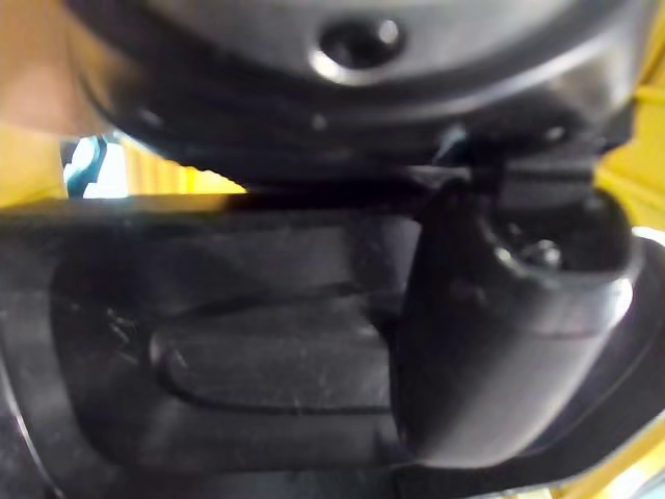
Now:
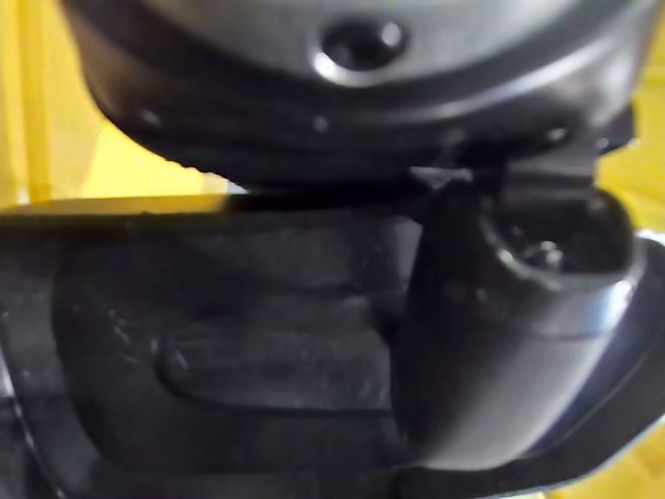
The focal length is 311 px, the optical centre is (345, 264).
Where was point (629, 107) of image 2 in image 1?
on the gripper
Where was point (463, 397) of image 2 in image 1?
on the gripper
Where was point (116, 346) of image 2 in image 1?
moved
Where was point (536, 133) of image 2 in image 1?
on the gripper
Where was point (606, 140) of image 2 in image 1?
on the gripper
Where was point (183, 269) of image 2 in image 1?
moved
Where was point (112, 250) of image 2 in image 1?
moved
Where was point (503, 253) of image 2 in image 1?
on the gripper
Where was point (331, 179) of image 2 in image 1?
on the gripper
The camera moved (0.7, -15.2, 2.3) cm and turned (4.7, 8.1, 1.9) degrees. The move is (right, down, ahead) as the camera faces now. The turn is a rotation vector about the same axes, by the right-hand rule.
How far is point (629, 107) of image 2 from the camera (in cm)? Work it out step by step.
Match in image 1: it moves with the camera, so can't triangulate
Depth ≈ 4.7 cm
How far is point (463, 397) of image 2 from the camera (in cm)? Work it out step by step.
Match in image 1: it moves with the camera, so can't triangulate
Depth ≈ 6.1 cm
